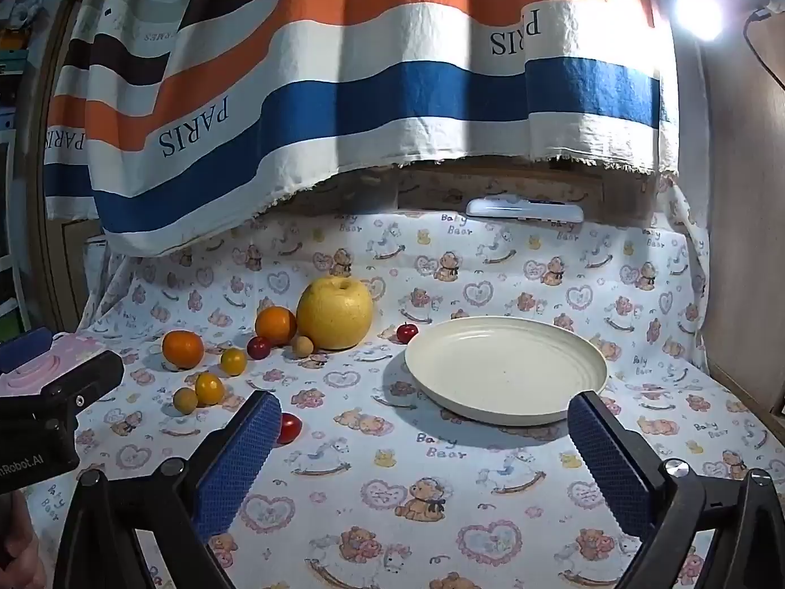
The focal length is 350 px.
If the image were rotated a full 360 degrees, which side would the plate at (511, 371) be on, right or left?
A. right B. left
A
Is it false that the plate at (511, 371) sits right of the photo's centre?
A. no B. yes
A
